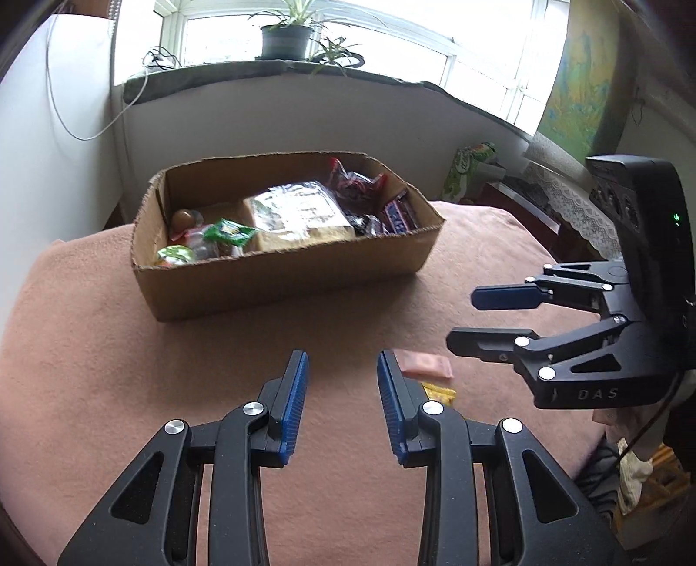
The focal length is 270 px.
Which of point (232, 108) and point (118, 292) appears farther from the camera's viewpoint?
point (232, 108)

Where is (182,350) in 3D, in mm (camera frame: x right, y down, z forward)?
(-118, 44, 167)

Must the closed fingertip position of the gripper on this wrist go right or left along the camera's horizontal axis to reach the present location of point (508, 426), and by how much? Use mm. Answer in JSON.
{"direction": "right", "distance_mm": 52}

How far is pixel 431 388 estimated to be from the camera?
177mm

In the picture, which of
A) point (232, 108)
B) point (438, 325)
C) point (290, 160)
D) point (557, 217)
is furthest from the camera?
point (557, 217)

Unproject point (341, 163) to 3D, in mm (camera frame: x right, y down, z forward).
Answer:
(-3, -151, 293)

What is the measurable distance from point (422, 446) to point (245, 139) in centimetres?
73.9

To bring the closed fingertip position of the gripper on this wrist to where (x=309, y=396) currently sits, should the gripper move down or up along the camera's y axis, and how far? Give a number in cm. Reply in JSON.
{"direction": "down", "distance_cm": 3.5}

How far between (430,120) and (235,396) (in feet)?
3.014

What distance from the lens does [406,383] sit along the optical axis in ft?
0.307

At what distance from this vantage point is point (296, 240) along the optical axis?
0.664 feet

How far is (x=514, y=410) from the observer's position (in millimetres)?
173

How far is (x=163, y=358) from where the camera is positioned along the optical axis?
0.520 feet

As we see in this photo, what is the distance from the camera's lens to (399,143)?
2.497 feet

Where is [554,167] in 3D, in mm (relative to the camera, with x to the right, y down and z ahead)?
(1149, -669, 1002)

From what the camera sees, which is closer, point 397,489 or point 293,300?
point 397,489

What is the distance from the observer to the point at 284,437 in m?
0.071

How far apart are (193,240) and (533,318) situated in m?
0.363

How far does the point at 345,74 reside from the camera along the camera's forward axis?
536 mm

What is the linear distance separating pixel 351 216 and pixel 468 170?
0.780 meters

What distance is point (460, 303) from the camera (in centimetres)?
25.3

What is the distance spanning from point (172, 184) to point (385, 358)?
28.3 centimetres

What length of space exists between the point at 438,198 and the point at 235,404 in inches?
41.95

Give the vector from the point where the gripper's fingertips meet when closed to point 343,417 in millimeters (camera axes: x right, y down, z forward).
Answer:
(0, 47, 28)

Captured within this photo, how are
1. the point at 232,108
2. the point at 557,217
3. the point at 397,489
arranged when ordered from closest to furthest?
the point at 397,489 < the point at 232,108 < the point at 557,217

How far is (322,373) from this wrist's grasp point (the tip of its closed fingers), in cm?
5.5

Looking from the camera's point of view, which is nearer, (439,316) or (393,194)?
(439,316)
